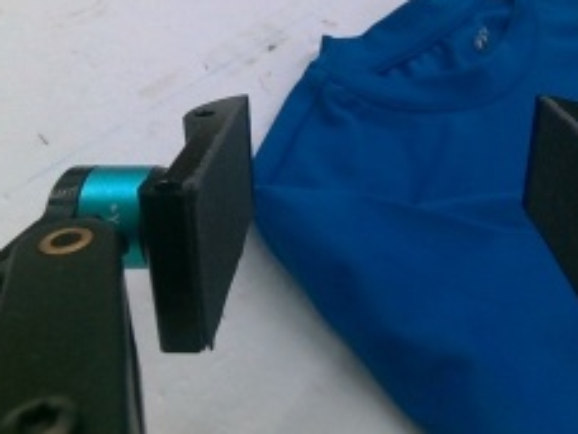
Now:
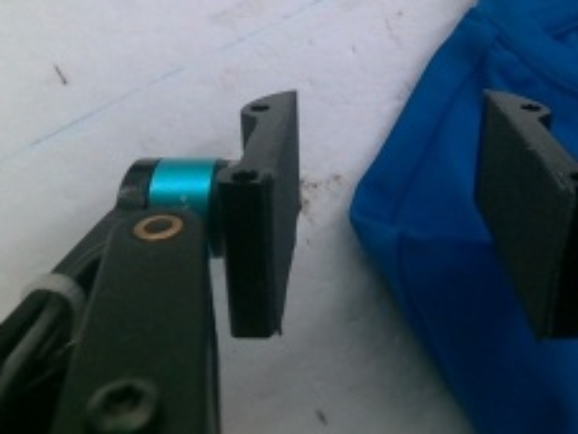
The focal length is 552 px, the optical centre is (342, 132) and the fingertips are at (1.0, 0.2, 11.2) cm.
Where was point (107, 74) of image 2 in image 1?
[73, 135]
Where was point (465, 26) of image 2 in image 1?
[307, 74]
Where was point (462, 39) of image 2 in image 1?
[306, 82]
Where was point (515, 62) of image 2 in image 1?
[343, 91]
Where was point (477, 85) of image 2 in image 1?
[321, 109]
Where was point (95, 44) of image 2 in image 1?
[63, 118]
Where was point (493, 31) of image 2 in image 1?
[323, 74]
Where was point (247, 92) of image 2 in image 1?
[166, 134]
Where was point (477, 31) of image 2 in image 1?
[314, 75]
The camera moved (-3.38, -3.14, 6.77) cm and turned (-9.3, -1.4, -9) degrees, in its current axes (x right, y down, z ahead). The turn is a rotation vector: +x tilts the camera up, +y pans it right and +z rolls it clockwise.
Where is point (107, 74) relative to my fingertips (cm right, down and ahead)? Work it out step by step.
In image 1: (73, 135)
Lens distortion: small
Without the rotation = (73, 135) rotated by (9.3, 1.4, 9) degrees = (95, 4)
Parallax in y = 4 − 74 = -70 px
Pixels from centre = 4 − 132 = -128 px
Depth = (focal length × move down − pixels from centre × move ahead) ÷ parallax = (552 × (-3.14) − (-128) × 6.77) ÷ (-70) = (-1733.28 − (-866.56)) ÷ (-70) = -866.72 ÷ (-70) = 12.4 cm
Right of the camera = (x − centre x) × depth ÷ focal length = (107 − 342) × 12.4 ÷ 552 = -5.3 cm
Down from the camera = (y − centre y) × depth ÷ focal length = (74 − 132) × 12.4 ÷ 552 = -1.3 cm
From the fingertips = (right, down, depth) − fingertips = (-5.3, -1.3, 12.4) − (1.0, 0.2, 11.2) = (-6.3, -1.5, 1.2) cm
Is that point where the fingertips would close? no
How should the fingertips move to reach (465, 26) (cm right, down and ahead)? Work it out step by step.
In image 1: (307, 74)
Lens distortion: small
Without the rotation = (307, 74) rotated by (9.3, 1.4, 9) degrees = (337, -22)
Parallax in x = 337 − 465 = -128 px
Pixels from centre = 337 − 342 = -5 px
Depth = (focal length × move right − pixels from centre × move ahead) ÷ parallax = (552 × (-3.38) − (-5) × 6.77) ÷ (-128) = (-1865.76 − (-33.85)) ÷ (-128) = -1831.91 ÷ (-128) = 14.3 cm
Right of the camera = (x − centre x) × depth ÷ focal length = (465 − 342) × 14.3 ÷ 552 = 3.2 cm
Down from the camera = (y − centre y) × depth ÷ focal length = (26 − 132) × 14.3 ÷ 552 = -2.7 cm
From the fingertips = (right, down, depth) − fingertips = (3.2, -2.7, 14.3) − (1.0, 0.2, 11.2) = (2.2, -2.9, 3.1) cm
Is that point where the fingertips would close? no
